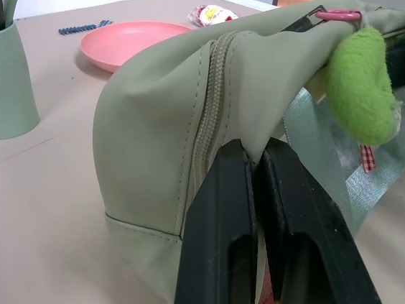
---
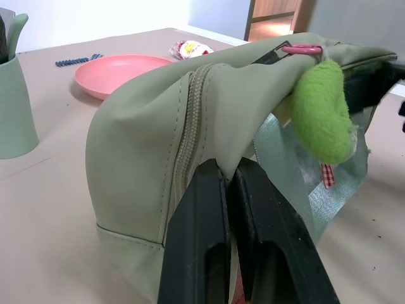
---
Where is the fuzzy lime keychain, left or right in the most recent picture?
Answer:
Right.
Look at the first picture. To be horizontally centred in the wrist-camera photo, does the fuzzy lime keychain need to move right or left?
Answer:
Left.
